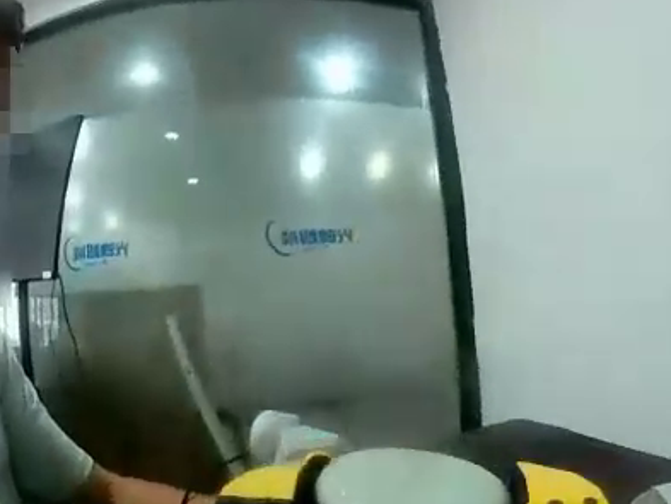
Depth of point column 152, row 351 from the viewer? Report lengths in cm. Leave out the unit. 87.7
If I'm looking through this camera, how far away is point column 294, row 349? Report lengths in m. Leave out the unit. 0.942
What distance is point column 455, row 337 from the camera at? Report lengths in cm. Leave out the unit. 101.2
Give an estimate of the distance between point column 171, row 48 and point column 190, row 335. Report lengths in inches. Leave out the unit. 37.9
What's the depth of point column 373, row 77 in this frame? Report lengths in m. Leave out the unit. 1.125
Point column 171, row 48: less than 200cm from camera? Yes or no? yes
